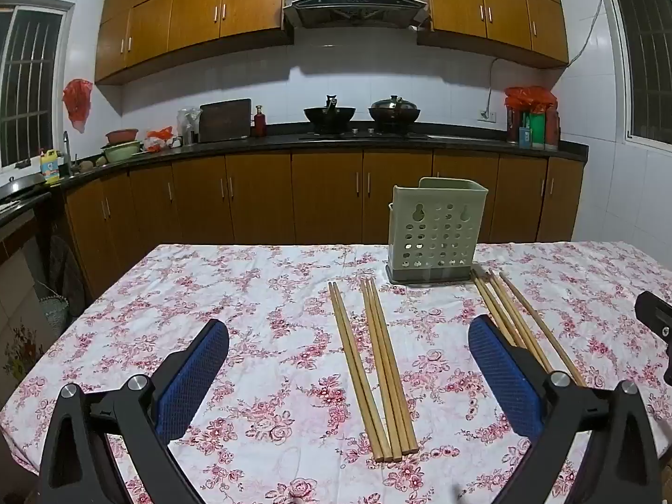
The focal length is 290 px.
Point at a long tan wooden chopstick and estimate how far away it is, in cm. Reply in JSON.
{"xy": [522, 299], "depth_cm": 36.0}
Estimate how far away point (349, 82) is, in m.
1.85
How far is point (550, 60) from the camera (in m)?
1.46
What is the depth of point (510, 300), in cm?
36.1
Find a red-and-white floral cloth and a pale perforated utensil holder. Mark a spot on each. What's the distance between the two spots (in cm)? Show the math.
Red-and-white floral cloth: at (275, 449), depth ~ 17.8 cm
Pale perforated utensil holder: at (434, 218), depth ~ 38.2 cm
Gap in the image plane ~ 26.0 cm
Depth gap = 38.2 - 17.8 = 20.4 cm
Straight-line distance = sqrt(gap in the image plane**2 + depth gap**2) = sqrt(26.0**2 + 20.4**2) = 33.0 cm
